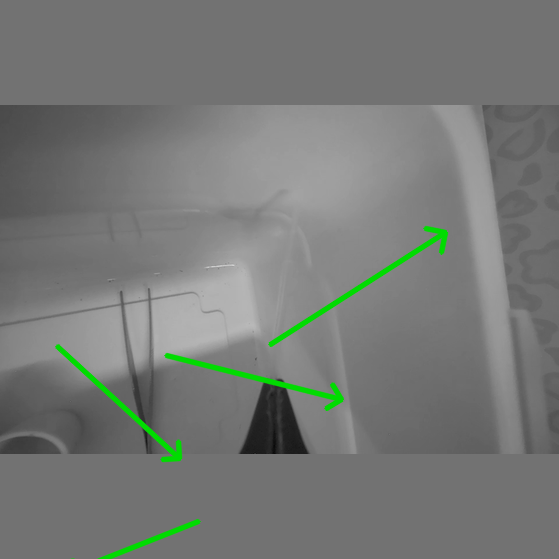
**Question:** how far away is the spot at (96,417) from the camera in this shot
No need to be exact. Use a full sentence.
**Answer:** From the viewpoint of this photo, the spot at (96,417) is 0.15 metres away.

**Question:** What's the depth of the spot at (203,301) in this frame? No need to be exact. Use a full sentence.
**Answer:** The photo places the spot at (203,301) at a depth of 0.18 metres.

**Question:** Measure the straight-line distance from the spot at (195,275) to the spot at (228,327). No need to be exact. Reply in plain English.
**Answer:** Straight-line distance, the spot at (195,275) to the spot at (228,327): 0.06 metres.

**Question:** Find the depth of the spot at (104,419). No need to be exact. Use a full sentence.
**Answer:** The spot at (104,419) sits 0.15 metres from the camera.

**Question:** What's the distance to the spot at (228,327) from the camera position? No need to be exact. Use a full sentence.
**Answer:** The distance from the camera to the spot at (228,327) is 0.19 metres.

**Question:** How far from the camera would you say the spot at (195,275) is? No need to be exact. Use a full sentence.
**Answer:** The depth of the spot at (195,275) is 0.18 metres.

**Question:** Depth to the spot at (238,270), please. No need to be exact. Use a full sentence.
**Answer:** The estimated depth of the spot at (238,270) from the camera is 0.20 metres.

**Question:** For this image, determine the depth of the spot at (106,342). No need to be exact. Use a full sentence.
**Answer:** The spot at (106,342) is at a depth of 0.16 metres.

